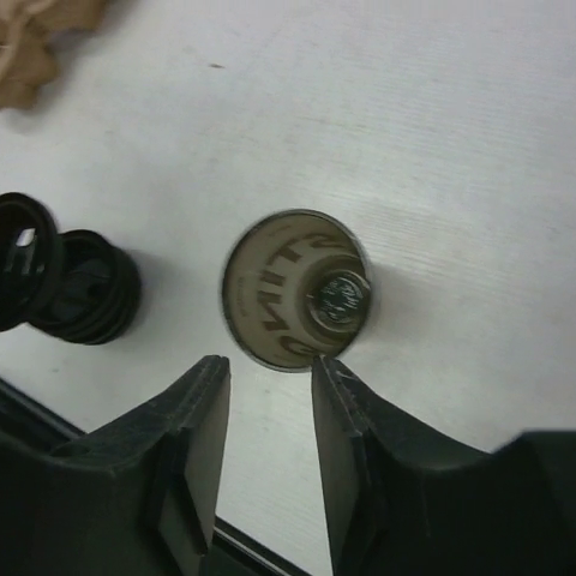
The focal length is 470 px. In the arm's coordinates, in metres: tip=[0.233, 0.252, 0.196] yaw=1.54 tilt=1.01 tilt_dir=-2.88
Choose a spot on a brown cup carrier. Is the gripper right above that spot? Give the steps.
Brown cup carrier: at (6, 63)
Spot straight below the gripper: (385, 335)
Error right in the picture ≈ -0.324 m
Error up in the picture ≈ 0.241 m
Picture right, in the arm's axes = (cos(yaw), sin(yaw)) = (cos(1.54), sin(1.54)) = (0.031, 1.000)
Picture up, in the arm's axes = (-sin(yaw), cos(yaw)) = (-1.000, 0.031)
Move = error right × picture right + error up × picture up = -0.324 × (0.031, 1.000) + 0.241 × (-1.000, 0.031) = (-0.251, -0.317) m
Target = tip + move = (0.233, 0.252) + (-0.251, -0.317) = (-0.018, -0.065) m
Length of the move = √((-0.251)² + (-0.317)²) = 0.404 m
Lined up (within 0.02 m)? 0.404 ≥ 0.02, so no
